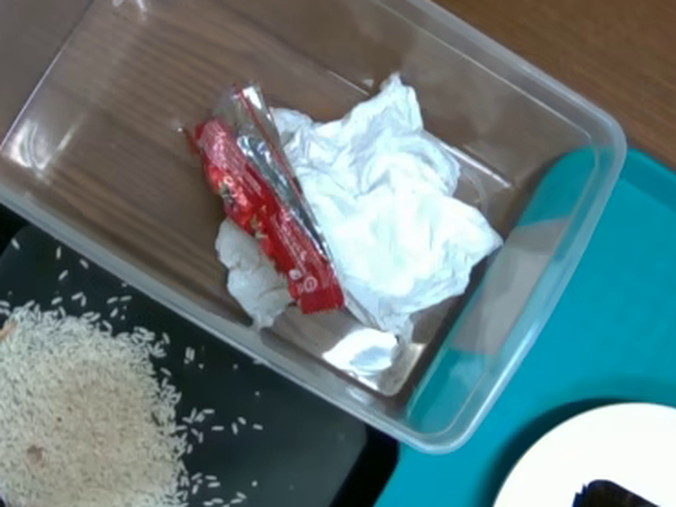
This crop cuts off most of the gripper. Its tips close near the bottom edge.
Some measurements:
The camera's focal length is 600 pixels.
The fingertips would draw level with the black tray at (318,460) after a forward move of 0.211 metres.
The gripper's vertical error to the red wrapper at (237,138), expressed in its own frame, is 0.006 metres up.
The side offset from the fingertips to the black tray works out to 0.017 metres to the right.
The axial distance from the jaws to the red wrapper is 0.255 metres.
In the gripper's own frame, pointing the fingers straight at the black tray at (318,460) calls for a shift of 0.017 metres to the right and 0.178 metres down.
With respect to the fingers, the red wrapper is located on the left.
